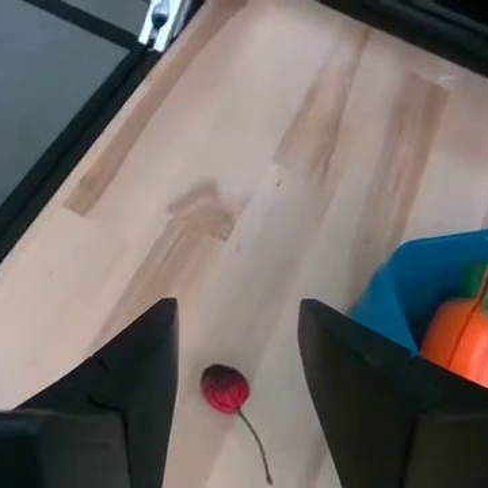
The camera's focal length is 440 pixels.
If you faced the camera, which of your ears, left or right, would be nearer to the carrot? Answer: left
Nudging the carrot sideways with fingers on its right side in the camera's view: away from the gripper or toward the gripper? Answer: toward the gripper
